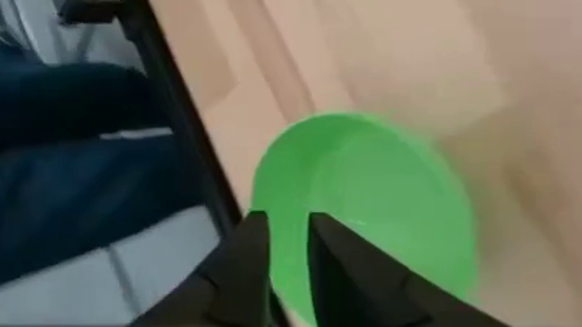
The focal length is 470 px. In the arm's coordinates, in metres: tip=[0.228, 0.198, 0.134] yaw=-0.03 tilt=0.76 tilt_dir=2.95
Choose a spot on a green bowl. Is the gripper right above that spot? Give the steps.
Green bowl: at (347, 168)
Where the gripper would land: (487, 140)
Error right in the image ≈ -0.067 m
Error up in the image ≈ -0.024 m
Image right, in the arm's axes = (cos(yaw), sin(yaw)) = (cos(-0.03), sin(-0.03)) = (1.000, -0.030)
Image up, in the arm's axes = (-sin(yaw), cos(yaw)) = (0.030, 1.000)
Move = error right · image right + error up · image up = -0.067 · (1.000, -0.030) + (-0.024) · (0.030, 1.000) = (-0.068, -0.022) m
Target = tip + move = (0.228, 0.198) + (-0.068, -0.022) = (0.160, 0.176) m
Distance to move = √((-0.068)² + (-0.022)²) = 0.071 m
Lined up (within 0.02 m)? 0.071 ≥ 0.02, so no
